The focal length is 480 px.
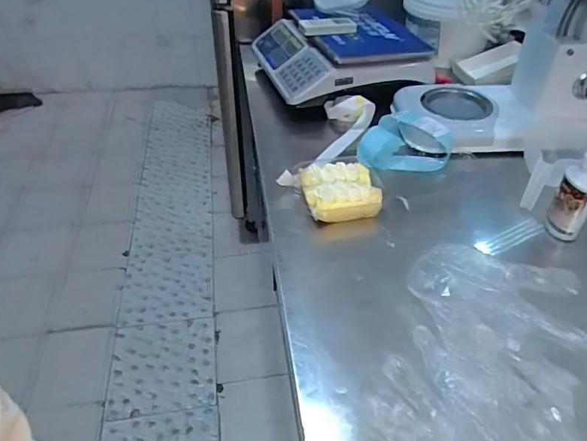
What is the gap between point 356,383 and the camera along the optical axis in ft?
1.702

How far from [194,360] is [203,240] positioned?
0.495 metres

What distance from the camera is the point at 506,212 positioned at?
0.733 meters

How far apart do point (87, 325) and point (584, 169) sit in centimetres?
140.2

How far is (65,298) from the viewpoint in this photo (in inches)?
62.22

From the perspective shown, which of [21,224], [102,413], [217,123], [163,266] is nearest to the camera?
[102,413]

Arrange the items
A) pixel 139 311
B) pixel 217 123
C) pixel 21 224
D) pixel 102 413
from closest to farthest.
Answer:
pixel 102 413 < pixel 139 311 < pixel 21 224 < pixel 217 123

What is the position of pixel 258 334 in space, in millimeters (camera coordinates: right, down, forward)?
(-104, 342, 1455)

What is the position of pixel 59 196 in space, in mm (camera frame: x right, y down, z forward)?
(-970, -101, 2025)

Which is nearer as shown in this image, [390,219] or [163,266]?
[390,219]

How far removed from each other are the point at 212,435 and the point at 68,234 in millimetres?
957

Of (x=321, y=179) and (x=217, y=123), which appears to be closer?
(x=321, y=179)

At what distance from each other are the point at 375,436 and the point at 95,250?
148.2 cm

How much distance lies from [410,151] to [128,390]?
1027mm

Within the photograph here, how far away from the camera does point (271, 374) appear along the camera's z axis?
1351 millimetres

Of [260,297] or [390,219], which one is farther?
[260,297]

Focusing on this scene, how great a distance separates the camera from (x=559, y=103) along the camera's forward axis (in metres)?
0.850

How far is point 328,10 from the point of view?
3.654 feet

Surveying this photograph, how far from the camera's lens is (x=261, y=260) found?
1675mm

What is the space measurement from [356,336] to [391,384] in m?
0.075

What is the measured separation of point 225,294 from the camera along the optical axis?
158.2cm

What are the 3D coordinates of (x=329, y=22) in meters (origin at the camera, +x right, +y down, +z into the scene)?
(0.075, -0.413, 0.977)

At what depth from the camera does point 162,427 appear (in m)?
1.274
